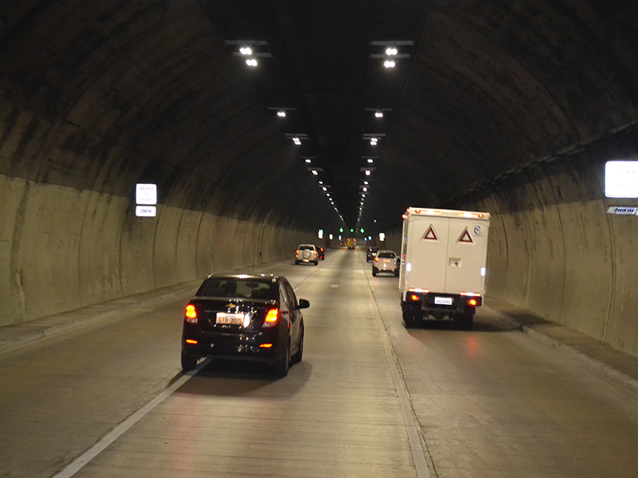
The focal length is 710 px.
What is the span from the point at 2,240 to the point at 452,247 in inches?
422

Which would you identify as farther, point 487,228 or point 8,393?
point 487,228

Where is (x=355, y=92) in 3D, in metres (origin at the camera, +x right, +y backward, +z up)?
(1.03, -20.12, 4.17)

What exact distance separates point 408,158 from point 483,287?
15619 mm

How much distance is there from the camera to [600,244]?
15773 mm

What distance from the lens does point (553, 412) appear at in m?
9.23

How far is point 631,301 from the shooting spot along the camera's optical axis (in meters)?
13.9

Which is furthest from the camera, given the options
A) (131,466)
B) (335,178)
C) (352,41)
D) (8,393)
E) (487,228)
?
(335,178)

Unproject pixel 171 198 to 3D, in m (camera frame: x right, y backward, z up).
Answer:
(-5.52, -26.64, 1.51)

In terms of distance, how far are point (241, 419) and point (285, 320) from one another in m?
2.85

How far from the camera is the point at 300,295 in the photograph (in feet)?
89.2

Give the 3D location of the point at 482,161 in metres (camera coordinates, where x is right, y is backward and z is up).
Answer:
(5.40, -23.42, 2.54)

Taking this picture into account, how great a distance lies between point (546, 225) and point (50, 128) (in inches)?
521

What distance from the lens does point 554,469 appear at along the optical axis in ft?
22.0

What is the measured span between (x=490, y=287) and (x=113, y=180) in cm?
1603

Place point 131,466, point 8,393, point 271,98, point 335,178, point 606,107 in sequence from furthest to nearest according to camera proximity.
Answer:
point 335,178 → point 271,98 → point 606,107 → point 8,393 → point 131,466

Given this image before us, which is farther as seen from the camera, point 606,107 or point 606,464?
point 606,107

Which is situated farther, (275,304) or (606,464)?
(275,304)

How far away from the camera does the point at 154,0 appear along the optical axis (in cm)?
1262

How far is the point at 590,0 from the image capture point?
996 centimetres

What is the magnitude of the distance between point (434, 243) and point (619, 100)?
24.4 ft

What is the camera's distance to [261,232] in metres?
52.0

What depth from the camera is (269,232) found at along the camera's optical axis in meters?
56.4
